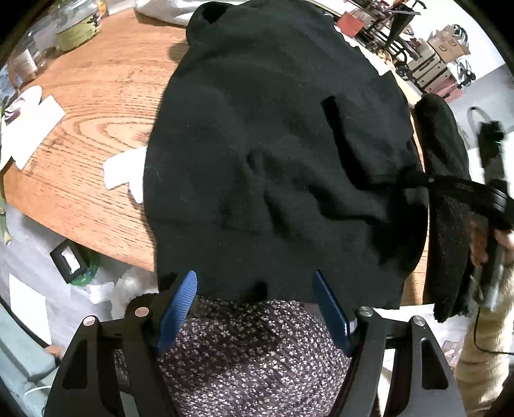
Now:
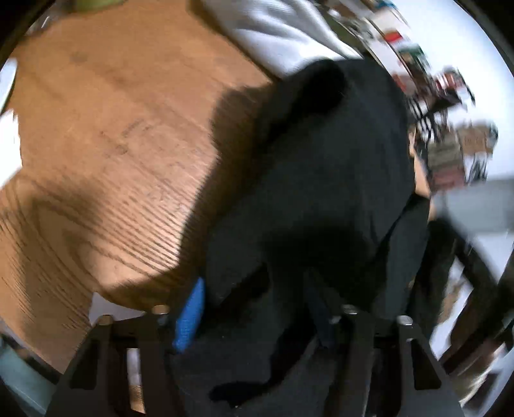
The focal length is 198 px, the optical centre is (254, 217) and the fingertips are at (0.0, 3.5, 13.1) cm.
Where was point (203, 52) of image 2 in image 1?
[161, 35]
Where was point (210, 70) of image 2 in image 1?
[168, 40]
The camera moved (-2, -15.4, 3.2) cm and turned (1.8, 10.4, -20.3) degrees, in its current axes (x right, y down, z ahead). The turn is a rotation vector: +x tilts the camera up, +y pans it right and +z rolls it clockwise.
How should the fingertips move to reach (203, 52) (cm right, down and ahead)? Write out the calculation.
Same point in image 1: (161, 35)
Lens distortion: too large to triangulate
Depth ≈ 13.6 cm
Right of the camera ≈ -4.9 cm
Down from the camera ≈ -15.9 cm
From the fingertips = (right, down, depth) − fingertips = (-4.9, -15.9, 13.6) − (0.0, 3.5, 13.1) = (-4.9, -19.4, 0.5) cm
Would the fingertips close on that exact spot? no
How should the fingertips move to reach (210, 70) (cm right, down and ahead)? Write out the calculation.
Same point in image 1: (168, 40)
Lens distortion: too large to triangulate
Depth ≈ 13.8 cm
Right of the camera ≈ -3.9 cm
Down from the camera ≈ -13.2 cm
From the fingertips = (right, down, depth) − fingertips = (-3.9, -13.2, 13.8) − (0.0, 3.5, 13.1) = (-3.9, -16.7, 0.7) cm
Would the fingertips close on that exact spot? no
